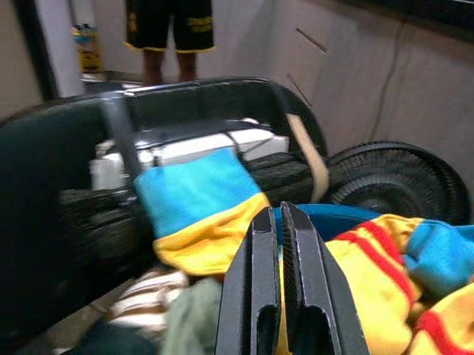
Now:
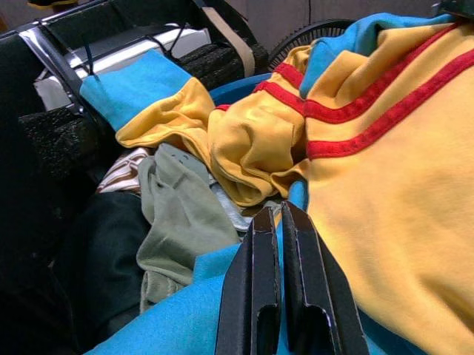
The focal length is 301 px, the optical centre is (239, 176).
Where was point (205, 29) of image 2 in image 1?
[286, 138]
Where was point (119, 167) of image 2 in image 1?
[147, 290]
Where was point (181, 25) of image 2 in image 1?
[259, 123]
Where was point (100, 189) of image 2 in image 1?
[114, 315]
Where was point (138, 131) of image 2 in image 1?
[183, 243]
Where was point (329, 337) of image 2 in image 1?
on the gripper
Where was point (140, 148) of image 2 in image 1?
[179, 272]
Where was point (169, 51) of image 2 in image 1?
[242, 153]
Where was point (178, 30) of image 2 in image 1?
[257, 131]
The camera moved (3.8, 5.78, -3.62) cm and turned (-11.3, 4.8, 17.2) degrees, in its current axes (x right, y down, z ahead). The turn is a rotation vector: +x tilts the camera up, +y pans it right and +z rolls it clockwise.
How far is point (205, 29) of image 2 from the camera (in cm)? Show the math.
In image 1: (286, 138)
Lens distortion: small
Corrected for the turn = (286, 138) rotated by (11.3, -4.8, -17.2) degrees = (239, 68)
Parallax in y = 68 - 29 = 39 px
Pixels from centre = 68 - 176 = -108 px
Depth = (focal length · move down - pixels from centre · move ahead) / parallax = (301 · 5.78 - (-108) · (-3.62)) / 39 = (1739.78 - 390.96) / 39 = 1348.82 / 39 = 34.6 cm
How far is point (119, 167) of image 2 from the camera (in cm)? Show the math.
In image 1: (147, 290)
Lens distortion: small
Corrected for the turn = (147, 290) rotated by (11.3, -4.8, -17.2) degrees = (154, 253)
Parallax in y = 253 - 167 = 86 px
Pixels from centre = 253 - 176 = 77 px
Depth = (focal length · move down - pixels from centre · move ahead) / parallax = (301 · 5.78 - 77 · (-3.62)) / 86 = (1739.78 - (-278.74)) / 86 = 2018.52 / 86 = 23.5 cm
